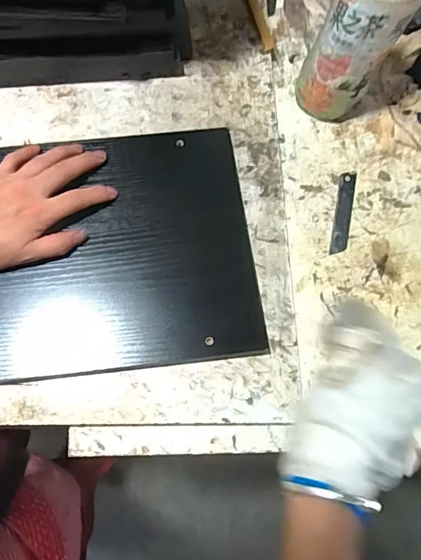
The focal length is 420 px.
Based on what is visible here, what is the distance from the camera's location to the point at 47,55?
1.388ft

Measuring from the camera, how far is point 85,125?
0.448 meters

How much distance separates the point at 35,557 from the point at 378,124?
57.9cm

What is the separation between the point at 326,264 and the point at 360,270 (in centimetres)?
3.4

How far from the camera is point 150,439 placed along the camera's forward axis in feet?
1.215

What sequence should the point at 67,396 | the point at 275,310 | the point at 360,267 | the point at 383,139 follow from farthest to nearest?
the point at 383,139 > the point at 360,267 > the point at 275,310 > the point at 67,396

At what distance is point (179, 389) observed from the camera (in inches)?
14.73

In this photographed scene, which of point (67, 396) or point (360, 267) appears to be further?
point (360, 267)

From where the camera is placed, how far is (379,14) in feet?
1.247

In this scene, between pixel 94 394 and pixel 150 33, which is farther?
pixel 150 33

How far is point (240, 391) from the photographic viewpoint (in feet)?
1.253

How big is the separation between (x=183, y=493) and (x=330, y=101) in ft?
3.598

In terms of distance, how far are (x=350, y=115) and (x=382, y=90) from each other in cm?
5.6

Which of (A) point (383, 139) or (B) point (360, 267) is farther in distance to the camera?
(A) point (383, 139)

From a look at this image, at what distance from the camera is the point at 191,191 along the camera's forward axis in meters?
0.422

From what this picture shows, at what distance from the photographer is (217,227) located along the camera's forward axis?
414 mm

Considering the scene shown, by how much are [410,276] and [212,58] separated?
321 millimetres

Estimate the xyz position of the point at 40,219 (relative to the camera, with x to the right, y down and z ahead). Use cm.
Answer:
(-15.3, -5.3, 36.6)

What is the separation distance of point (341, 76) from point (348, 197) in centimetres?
11.8

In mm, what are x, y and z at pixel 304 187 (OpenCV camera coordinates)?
(97, -97, 473)

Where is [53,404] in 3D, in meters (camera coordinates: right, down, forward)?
(-0.140, 0.111, 0.355)

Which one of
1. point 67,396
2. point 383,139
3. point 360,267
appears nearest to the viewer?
point 67,396

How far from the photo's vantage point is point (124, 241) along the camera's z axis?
39.6 centimetres
